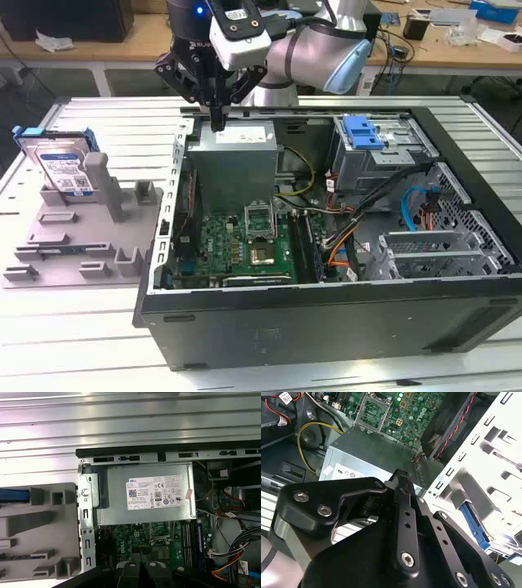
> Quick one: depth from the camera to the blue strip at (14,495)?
28.7 centimeters
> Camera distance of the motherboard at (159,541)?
35.7 centimeters
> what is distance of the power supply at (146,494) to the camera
22.0 centimeters
